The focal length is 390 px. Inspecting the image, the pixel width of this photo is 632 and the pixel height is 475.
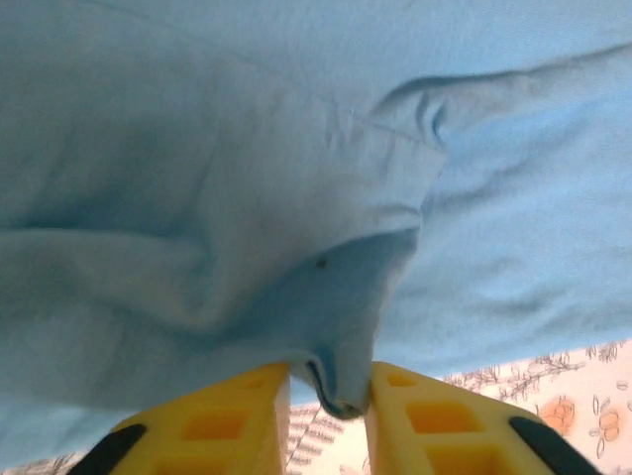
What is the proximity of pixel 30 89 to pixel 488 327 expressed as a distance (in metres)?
0.148

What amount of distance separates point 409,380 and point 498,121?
0.084 m

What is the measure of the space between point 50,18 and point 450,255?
4.98 inches

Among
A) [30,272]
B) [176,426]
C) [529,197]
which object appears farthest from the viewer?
[529,197]

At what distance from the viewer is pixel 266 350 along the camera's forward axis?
103 mm

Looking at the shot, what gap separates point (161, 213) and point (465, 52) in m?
0.099

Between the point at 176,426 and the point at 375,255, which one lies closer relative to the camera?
the point at 176,426

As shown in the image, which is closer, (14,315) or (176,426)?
(176,426)

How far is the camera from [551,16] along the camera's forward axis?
0.381ft

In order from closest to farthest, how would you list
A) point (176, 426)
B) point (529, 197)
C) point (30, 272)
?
point (176, 426) < point (30, 272) < point (529, 197)

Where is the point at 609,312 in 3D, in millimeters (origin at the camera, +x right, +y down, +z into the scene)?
(111, 28, 143)

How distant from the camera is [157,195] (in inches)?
4.11

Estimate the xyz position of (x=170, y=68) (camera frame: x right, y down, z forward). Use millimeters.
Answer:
(-38, -44, 101)

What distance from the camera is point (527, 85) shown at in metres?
0.115

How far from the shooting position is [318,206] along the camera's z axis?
0.111 m

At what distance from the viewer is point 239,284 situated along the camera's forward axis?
4.30 inches

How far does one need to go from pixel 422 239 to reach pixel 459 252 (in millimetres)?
14

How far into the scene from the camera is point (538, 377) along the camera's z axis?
142 mm

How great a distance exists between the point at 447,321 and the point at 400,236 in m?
0.033

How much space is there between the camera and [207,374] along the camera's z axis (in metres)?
0.109

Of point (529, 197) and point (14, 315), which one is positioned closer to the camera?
point (14, 315)

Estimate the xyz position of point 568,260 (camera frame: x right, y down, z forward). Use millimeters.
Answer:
(89, 8, 134)

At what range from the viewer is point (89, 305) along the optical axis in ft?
0.353
